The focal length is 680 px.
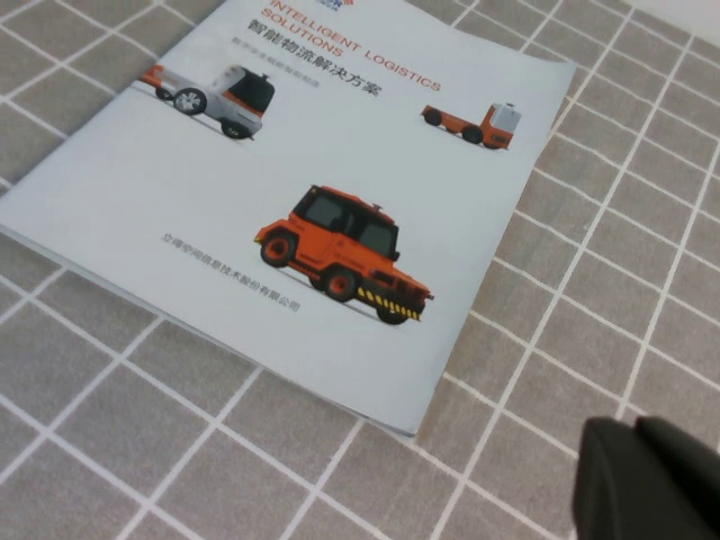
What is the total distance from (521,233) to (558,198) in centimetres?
4.0

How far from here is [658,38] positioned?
0.512 m

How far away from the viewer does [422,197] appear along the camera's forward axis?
37.3 centimetres

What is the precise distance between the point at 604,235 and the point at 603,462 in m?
0.309

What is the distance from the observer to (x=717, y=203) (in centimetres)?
42.4

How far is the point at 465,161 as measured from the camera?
39.6 centimetres

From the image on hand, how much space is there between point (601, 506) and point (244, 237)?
25.4 centimetres

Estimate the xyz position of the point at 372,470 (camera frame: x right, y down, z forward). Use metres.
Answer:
(0.006, 0.077, 0.284)

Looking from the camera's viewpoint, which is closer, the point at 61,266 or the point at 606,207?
the point at 61,266

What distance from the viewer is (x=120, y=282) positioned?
0.307m

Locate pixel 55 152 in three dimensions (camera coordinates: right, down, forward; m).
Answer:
(-0.148, -0.065, 0.338)

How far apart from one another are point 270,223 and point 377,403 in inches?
4.19

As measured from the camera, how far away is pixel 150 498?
26.1 cm

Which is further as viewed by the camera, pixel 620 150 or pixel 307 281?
pixel 620 150

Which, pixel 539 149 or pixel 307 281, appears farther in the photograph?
pixel 539 149

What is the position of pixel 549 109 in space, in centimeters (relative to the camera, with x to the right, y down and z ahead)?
(12.2, -11.2, 43.9)

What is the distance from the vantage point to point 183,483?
26.6cm

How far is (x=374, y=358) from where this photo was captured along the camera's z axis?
0.312 metres

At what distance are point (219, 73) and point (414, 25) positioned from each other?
0.473ft

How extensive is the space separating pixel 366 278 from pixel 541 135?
0.545 ft

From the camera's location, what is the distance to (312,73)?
16.17 inches
